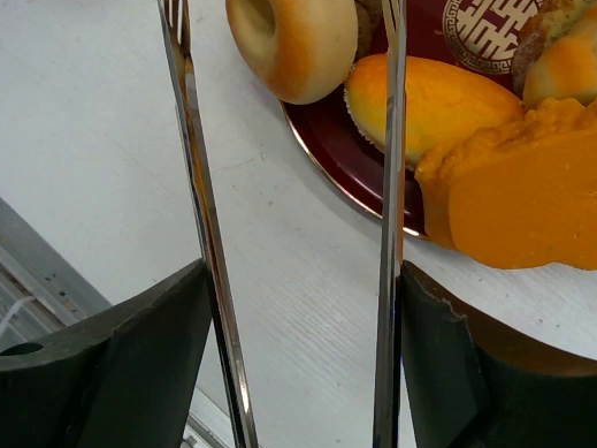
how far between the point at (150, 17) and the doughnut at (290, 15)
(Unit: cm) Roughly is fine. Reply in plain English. ~18 centimetres
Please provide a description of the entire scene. A dark red plate with a light patterned emblem rests on a pale surface and holds several bread-like items, including a ring-shaped one, along with a large orange object. Two long metal gripper fingers with black mounts extend upward across the view. Metallic bars are visible at the lower left.
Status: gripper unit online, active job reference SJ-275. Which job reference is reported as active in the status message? SJ-275
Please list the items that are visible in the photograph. A dark red plate, several bread-like items, a large orange object, a pale surface, metallic bars and two gripper fingers are visible.
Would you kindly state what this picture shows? The picture shows a two-fingered gripper above a pale surface, near a dark red plate of bread-like items and a large orange object.
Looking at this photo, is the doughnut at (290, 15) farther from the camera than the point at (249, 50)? no
